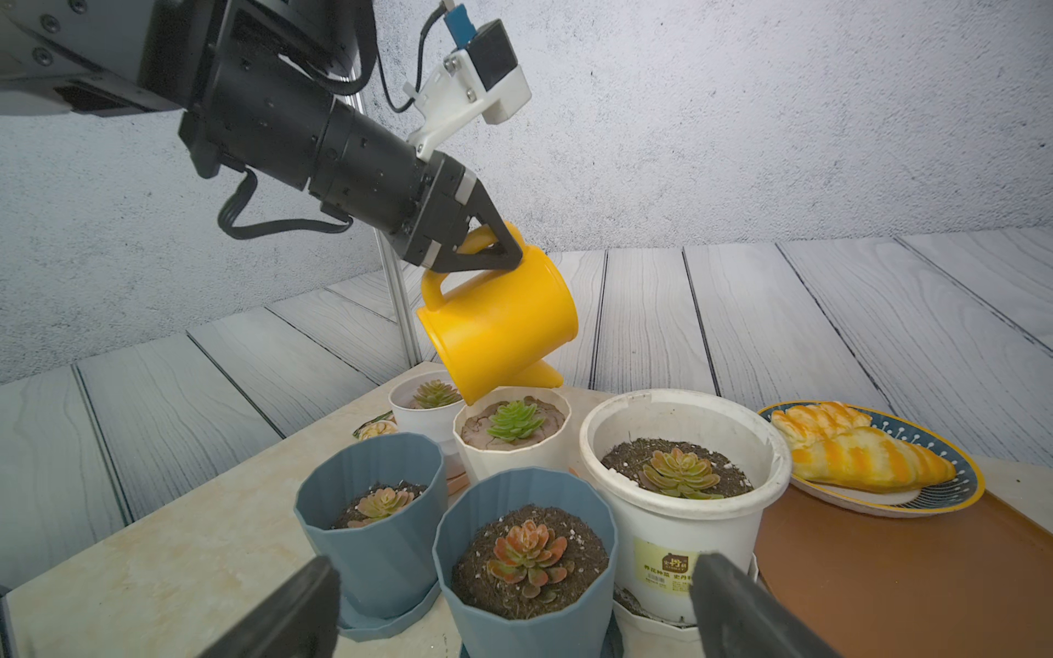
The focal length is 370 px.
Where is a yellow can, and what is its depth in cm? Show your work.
Pixel: (500, 324)
Edge pixels: (440, 356), (566, 284)
Size in the image = √((566 - 440)² + (356 - 284)²) = 145 px
True size ≈ 12.0 cm
Depth = focal length · true size / size in the image = 370 · 12.0 / 145 = 30.6 cm
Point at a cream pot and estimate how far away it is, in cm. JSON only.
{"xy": [514, 456], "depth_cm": 35.7}
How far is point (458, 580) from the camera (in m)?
0.285
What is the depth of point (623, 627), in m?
0.318
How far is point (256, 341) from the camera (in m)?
0.710
